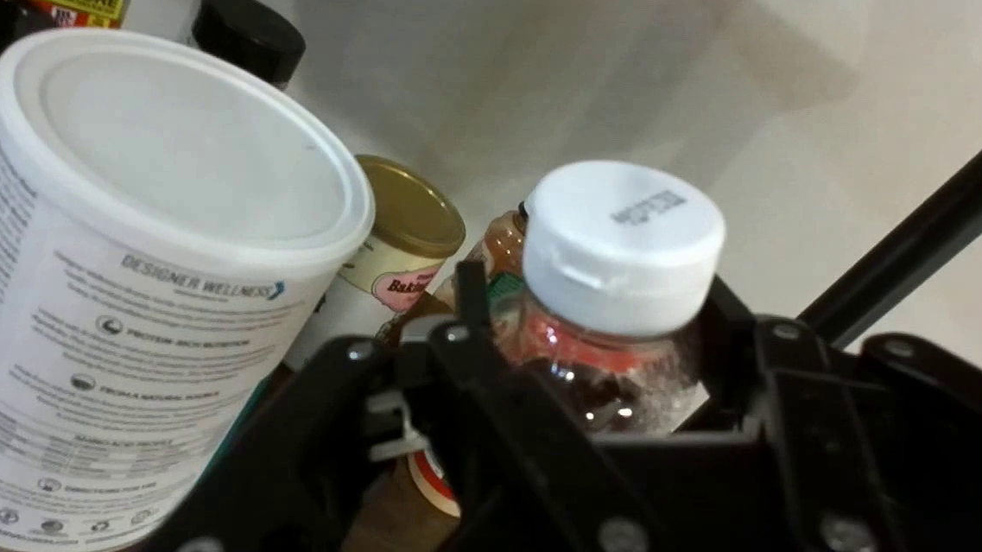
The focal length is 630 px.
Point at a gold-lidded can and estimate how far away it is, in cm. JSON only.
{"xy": [419, 233], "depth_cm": 29.3}
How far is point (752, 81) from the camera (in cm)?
46.4
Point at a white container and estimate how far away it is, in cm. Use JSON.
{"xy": [169, 218], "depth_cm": 15.4}
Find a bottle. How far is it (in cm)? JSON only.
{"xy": [623, 252], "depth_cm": 12.8}
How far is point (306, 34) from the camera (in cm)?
51.7
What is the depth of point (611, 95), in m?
0.49
